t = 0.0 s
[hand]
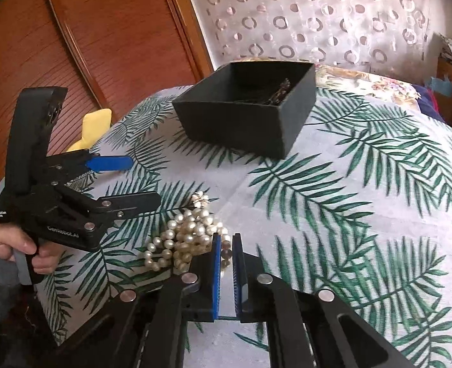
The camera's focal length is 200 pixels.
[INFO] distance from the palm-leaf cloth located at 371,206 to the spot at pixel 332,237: 4.5 centimetres
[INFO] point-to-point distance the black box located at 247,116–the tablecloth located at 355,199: 11.3 centimetres
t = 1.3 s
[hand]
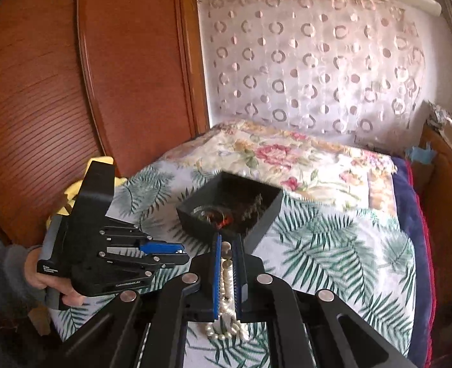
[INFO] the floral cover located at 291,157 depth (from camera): 109.4 centimetres
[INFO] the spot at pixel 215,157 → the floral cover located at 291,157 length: 44.2 centimetres
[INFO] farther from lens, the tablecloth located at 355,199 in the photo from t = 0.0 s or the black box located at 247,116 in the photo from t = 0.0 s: The black box
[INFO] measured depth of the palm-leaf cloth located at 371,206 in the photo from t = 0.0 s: 12.4 centimetres
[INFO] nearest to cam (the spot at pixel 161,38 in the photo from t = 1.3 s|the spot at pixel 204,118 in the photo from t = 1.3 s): The spot at pixel 161,38 in the photo from t = 1.3 s
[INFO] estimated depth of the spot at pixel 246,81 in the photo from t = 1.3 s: 196.8 centimetres
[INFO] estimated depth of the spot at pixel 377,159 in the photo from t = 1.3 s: 101.0 centimetres
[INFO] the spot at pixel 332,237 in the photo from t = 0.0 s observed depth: 12.1 centimetres
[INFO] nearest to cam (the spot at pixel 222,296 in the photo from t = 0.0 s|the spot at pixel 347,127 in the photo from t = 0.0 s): The spot at pixel 222,296 in the photo from t = 0.0 s
